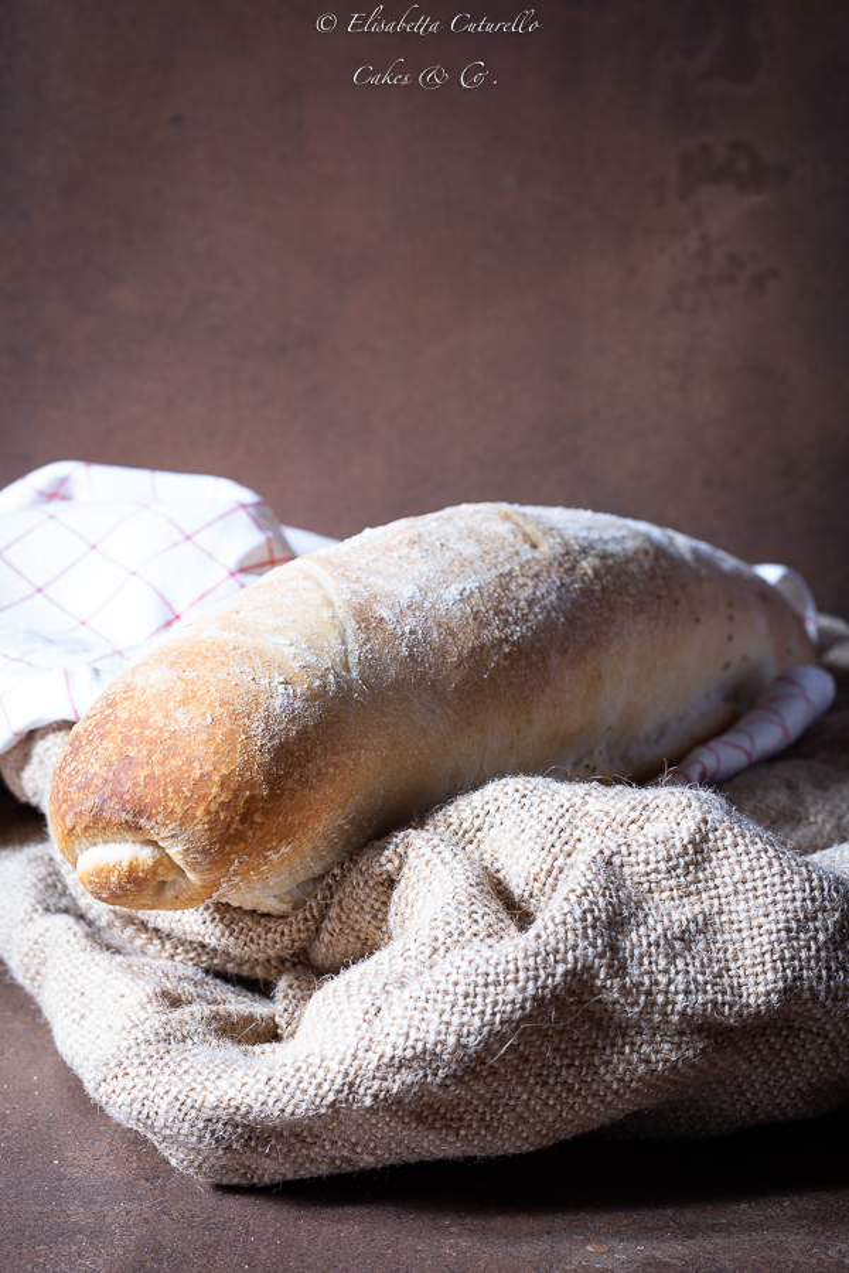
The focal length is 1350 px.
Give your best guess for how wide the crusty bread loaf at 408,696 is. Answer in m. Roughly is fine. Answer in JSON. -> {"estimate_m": 0.10}
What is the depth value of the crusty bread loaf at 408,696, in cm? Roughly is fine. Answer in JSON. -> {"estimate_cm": 48}
